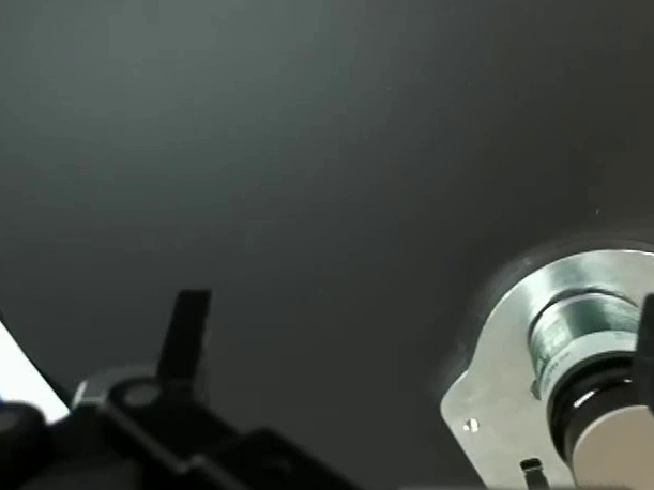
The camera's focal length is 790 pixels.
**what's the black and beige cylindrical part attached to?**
a silver metal plate

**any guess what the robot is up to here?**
Can't tell for sure, the gripper is just open above a dark surface and not visibly holding anything.

**Is the camera closer to the spot at pixel column 325, row 484 than to the spot at pixel column 371, row 143? Answer in JSON.**
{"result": true}

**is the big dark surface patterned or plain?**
plain, with a soft sheen

**Along the viewing direction, how far away is the silver flange plate located at column 504, row 368, in m? A rough figure will do. Answer in JSON.**
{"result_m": 0.45}

